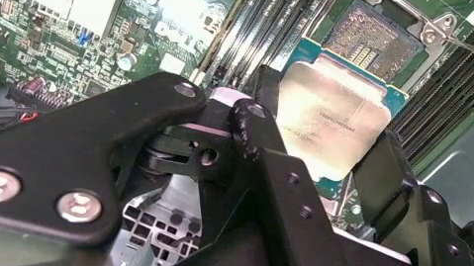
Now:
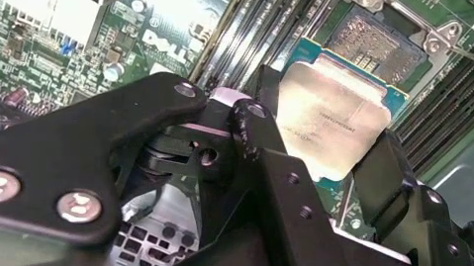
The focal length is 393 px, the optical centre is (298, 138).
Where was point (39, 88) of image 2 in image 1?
[55, 77]
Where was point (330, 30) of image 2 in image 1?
[332, 21]
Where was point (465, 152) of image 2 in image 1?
[460, 139]
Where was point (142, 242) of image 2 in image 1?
[150, 228]
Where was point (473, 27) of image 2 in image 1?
[467, 18]
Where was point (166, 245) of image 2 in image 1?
[174, 231]
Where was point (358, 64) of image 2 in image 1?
[359, 55]
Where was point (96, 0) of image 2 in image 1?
out of view
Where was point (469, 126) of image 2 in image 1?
[464, 113]
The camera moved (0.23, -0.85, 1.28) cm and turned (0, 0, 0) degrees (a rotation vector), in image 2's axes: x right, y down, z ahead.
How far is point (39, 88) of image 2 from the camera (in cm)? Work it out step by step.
Same point in image 1: (55, 77)
Lens distortion: small
With the camera's turn undone = (55, 77) rotated by (0, 0, 0) degrees = (55, 77)
Disparity in x = 55 - 39 = 16 px
Pixels from centre = 55 - 298 = -243 px
Depth = (focal length · move right - pixels from centre · move ahead) / disparity = (393 · 0.23 - (-243) · 1.28) / 16 = (90.39 - (-311.04)) / 16 = 401.43 / 16 = 25.1 cm
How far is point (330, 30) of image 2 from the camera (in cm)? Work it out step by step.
Same point in image 1: (332, 21)
Lens distortion: small
With the camera's turn undone = (332, 21) rotated by (0, 0, 0) degrees = (332, 21)
Disparity in y = 21 - 30 = -9 px, too small to triangulate
Depth by eye ≈ 21.5 cm
